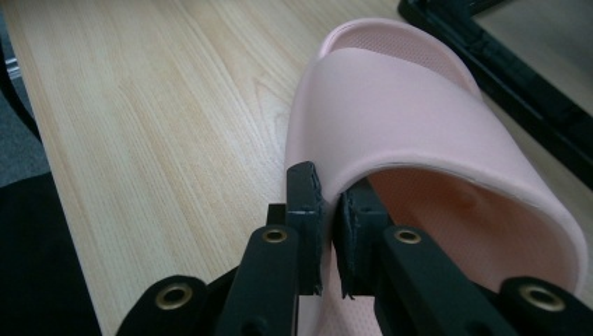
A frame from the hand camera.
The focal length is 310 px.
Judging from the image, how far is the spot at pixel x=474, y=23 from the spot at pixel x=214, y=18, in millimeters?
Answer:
185
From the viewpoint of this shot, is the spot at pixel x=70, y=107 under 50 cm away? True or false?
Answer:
true
